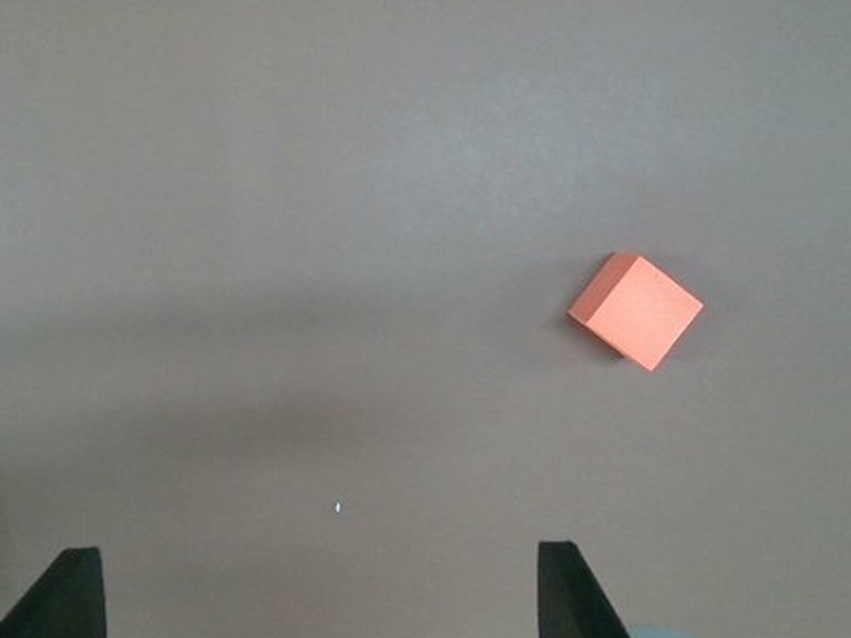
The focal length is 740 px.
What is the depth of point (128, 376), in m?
0.603
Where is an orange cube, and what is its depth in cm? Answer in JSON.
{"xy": [634, 305], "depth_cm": 52.9}
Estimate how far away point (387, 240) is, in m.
0.587
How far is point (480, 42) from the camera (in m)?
0.570
